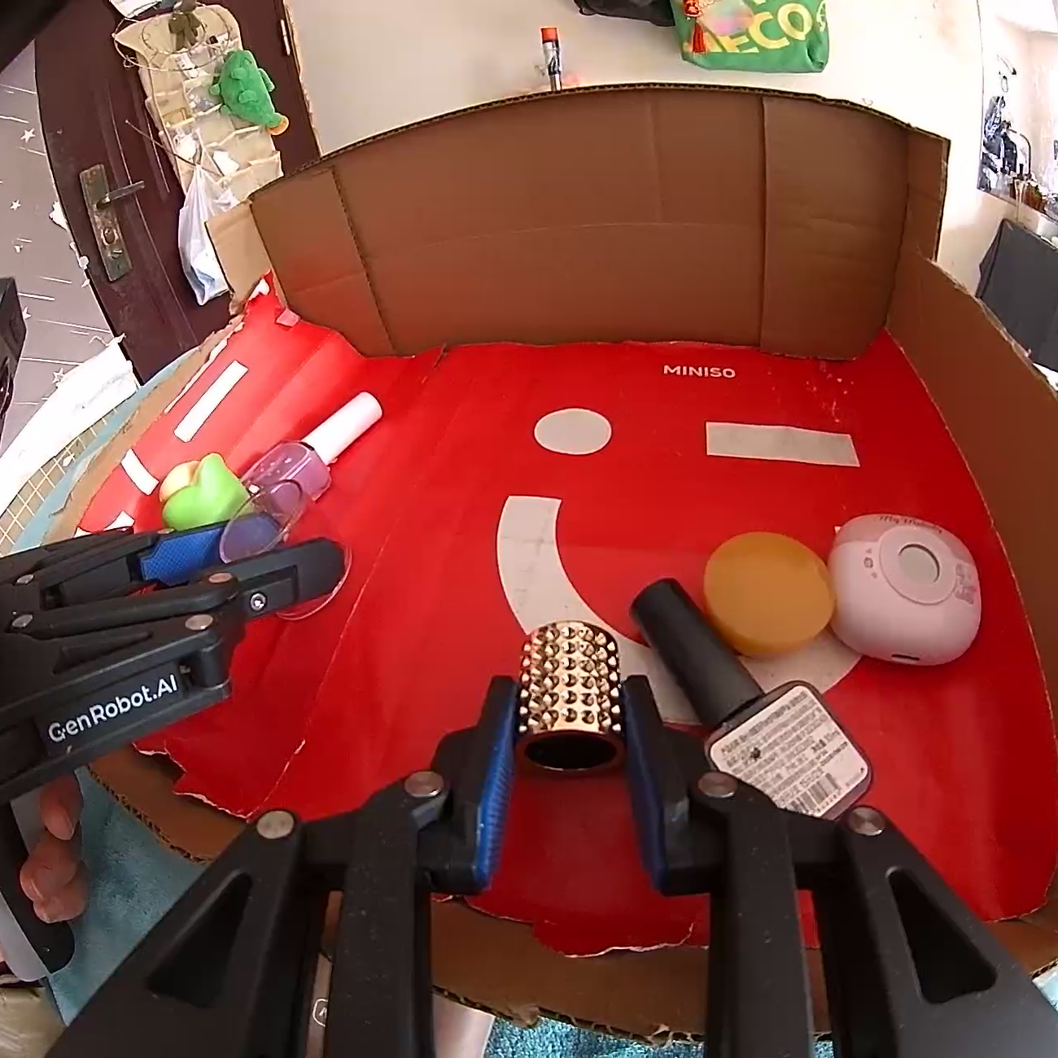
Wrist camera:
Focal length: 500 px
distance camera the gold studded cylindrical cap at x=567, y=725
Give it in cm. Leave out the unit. 10.3
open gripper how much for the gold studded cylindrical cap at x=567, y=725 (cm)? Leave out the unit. 2.3
